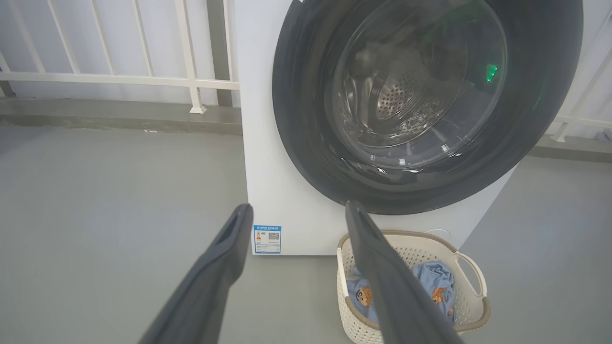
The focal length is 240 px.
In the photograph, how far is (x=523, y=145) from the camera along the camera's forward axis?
41.4 cm

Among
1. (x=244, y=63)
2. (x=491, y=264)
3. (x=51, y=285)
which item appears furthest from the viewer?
(x=491, y=264)

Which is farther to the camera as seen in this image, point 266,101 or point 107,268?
point 107,268

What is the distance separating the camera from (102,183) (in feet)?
2.621

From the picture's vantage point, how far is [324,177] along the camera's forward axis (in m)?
0.443

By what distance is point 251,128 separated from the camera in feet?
1.351

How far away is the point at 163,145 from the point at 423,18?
1.092 metres

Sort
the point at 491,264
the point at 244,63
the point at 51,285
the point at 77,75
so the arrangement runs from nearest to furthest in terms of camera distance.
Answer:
1. the point at 244,63
2. the point at 51,285
3. the point at 491,264
4. the point at 77,75

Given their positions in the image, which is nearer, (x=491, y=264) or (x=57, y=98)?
(x=491, y=264)

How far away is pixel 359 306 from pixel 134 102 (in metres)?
1.404

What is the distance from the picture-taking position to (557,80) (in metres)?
0.346

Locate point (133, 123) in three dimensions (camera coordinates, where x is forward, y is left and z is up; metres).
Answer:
(1.099, 0.819, 0.207)

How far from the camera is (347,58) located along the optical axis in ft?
1.231

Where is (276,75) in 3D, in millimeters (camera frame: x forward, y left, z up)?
(346, 42, 135)

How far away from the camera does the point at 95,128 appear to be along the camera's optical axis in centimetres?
109.8

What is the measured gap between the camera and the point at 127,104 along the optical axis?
3.893ft

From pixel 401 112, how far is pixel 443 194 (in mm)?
187

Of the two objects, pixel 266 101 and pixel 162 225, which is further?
pixel 162 225

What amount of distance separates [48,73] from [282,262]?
140.5 centimetres

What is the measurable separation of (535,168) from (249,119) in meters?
1.551

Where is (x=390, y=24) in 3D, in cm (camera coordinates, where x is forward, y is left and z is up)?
(35.3, -13.0, 21.8)

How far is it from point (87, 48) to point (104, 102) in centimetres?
29.7

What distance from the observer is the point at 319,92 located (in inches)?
14.84
